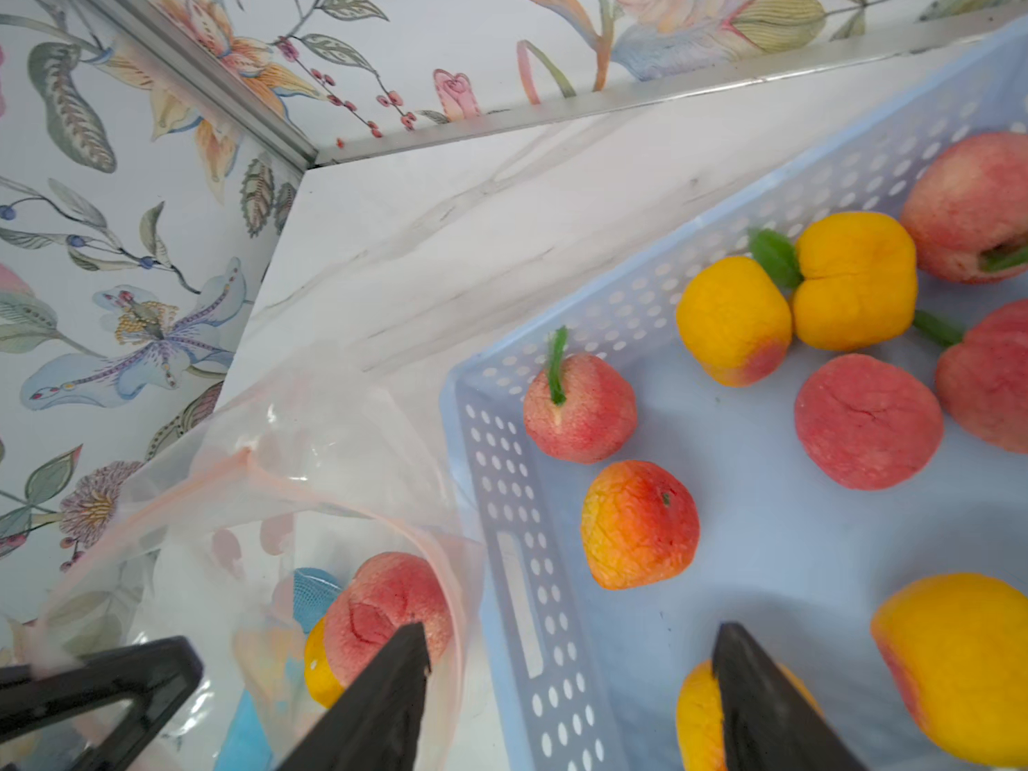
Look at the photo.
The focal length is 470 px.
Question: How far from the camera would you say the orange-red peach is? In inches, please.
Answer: It's roughly 9.2 inches from the lens.

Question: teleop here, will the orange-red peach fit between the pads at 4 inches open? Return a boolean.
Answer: True

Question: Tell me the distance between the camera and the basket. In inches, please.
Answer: 9.9 inches from the camera.

